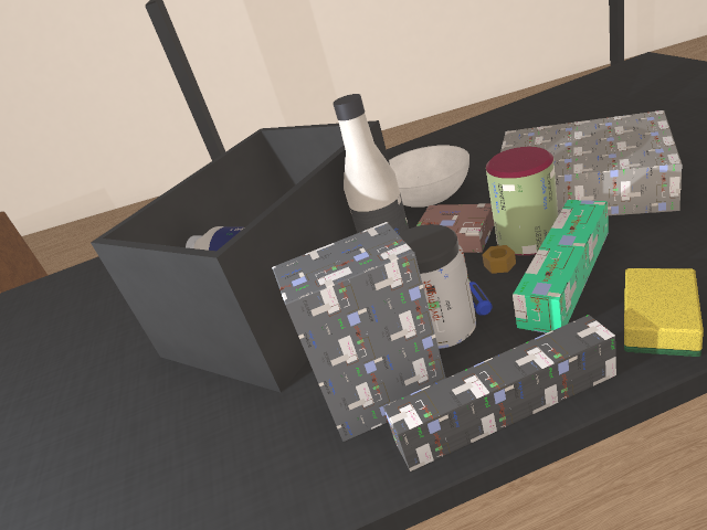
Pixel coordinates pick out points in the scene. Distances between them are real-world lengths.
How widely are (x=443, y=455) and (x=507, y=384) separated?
8.0cm

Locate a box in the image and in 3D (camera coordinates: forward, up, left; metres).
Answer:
(463, 222), at (0.697, 0.054, -0.140)

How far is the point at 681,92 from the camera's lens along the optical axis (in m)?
0.92

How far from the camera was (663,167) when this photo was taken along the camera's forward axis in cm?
61.9

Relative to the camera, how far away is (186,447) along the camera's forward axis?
1.766 ft

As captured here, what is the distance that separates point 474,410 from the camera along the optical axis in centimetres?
43.7

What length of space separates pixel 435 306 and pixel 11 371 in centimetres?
59.8

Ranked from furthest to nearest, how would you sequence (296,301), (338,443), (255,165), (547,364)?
(255,165) → (338,443) → (547,364) → (296,301)

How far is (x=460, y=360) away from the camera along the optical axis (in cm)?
53.7

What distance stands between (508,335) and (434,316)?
8.2 cm

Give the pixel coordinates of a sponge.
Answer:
(662, 311)

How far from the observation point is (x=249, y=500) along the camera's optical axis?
0.47 meters

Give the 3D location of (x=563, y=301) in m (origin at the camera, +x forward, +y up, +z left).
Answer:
(0.518, -0.035, -0.199)

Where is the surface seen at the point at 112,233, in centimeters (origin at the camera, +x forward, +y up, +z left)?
(60.1, 3.5, 26.5)

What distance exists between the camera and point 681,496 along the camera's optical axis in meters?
1.23

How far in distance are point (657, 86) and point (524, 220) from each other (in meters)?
0.55

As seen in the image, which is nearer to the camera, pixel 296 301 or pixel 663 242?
pixel 296 301

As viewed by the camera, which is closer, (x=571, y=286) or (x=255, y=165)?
(x=571, y=286)

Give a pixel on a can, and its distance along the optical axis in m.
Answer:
(523, 198), 0.605 m

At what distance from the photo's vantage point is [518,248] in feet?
2.12
